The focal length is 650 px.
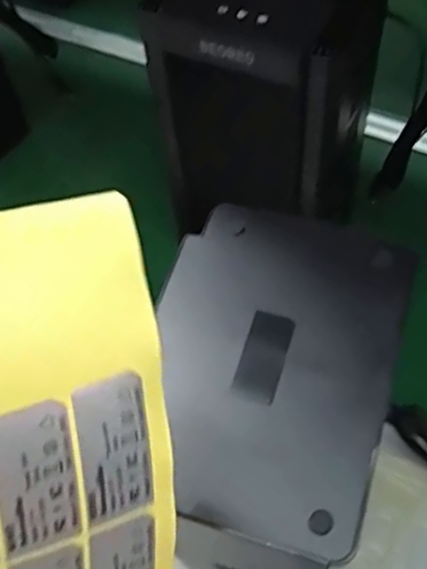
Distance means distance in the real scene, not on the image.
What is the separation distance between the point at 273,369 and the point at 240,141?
0.36 metres

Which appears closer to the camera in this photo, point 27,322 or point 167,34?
point 27,322

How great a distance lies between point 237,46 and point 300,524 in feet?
1.29

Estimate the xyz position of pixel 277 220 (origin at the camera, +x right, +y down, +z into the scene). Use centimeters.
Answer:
(4.1, -4.0, 41.3)

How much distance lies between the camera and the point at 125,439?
0.694 ft

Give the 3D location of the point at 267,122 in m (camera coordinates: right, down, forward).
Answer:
(0.054, -0.164, 0.660)

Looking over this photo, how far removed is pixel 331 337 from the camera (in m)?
0.37

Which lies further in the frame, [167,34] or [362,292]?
[167,34]

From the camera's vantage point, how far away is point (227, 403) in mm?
354

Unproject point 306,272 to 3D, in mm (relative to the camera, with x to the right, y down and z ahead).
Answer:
(56, -7, 392)

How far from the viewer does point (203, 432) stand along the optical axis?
0.35m

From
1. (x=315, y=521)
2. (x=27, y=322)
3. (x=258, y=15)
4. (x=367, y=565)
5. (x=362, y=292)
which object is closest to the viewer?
(x=27, y=322)

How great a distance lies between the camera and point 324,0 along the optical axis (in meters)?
0.54

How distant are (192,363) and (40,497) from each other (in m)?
0.17

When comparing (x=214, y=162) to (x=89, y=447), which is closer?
(x=89, y=447)

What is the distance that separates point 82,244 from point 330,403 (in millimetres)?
198

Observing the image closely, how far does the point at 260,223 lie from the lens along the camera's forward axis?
41.0 centimetres

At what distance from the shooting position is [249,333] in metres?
0.38

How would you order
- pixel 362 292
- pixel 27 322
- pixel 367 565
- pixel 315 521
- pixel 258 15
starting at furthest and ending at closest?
pixel 367 565
pixel 258 15
pixel 362 292
pixel 315 521
pixel 27 322

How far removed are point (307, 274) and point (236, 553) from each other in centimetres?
36.6

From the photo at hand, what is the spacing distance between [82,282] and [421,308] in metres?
0.87

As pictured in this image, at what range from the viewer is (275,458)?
339 mm

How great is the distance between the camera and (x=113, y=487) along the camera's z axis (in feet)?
0.70
